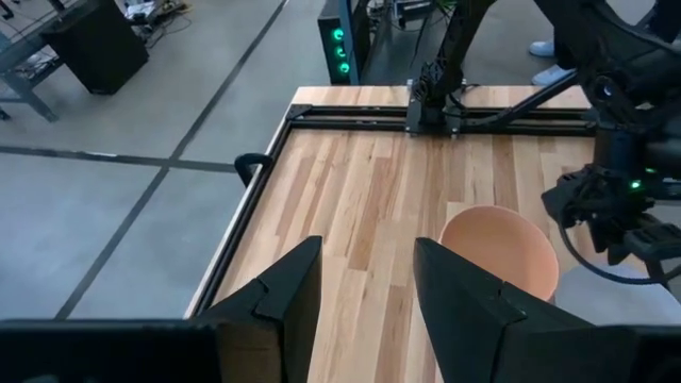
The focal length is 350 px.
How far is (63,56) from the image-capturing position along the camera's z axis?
275.4 cm

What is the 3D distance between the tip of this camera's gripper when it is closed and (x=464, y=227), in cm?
41.2

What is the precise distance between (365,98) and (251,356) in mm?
948

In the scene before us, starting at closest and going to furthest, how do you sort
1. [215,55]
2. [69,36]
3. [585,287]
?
[585,287] → [69,36] → [215,55]

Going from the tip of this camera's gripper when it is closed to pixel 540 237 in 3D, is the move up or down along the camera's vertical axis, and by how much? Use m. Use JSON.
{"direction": "down", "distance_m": 0.038}

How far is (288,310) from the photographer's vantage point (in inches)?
2.47

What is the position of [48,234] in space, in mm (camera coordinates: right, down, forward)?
(-1772, 241, 2050)

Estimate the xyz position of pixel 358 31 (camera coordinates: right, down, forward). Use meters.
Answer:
(0.094, -1.018, 2.141)

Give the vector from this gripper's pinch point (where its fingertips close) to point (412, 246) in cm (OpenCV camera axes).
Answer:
(12.1, 7.9, 54.3)

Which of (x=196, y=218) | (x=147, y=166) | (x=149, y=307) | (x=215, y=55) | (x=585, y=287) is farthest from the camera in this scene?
(x=215, y=55)

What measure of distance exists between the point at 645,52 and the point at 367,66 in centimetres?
219.1

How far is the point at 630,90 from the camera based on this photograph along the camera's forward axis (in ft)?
1.232

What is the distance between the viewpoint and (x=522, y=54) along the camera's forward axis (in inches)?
96.81

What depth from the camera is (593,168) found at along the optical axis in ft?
1.402

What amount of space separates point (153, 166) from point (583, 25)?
244.2 centimetres

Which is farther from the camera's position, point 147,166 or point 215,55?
point 215,55

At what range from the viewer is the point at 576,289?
508mm

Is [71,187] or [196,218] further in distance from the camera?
[71,187]

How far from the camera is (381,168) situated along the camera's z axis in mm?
787

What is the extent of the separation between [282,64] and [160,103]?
1.047m

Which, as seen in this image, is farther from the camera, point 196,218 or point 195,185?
point 195,185

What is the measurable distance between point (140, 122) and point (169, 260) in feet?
4.607

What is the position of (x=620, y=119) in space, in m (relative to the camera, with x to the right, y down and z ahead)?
(0.322, -0.087, 0.394)

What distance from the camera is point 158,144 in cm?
244.8

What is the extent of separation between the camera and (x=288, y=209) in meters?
0.758

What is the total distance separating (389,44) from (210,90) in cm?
147.6

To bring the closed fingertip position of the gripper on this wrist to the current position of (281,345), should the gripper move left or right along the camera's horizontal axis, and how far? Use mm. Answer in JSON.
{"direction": "left", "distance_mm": 20}
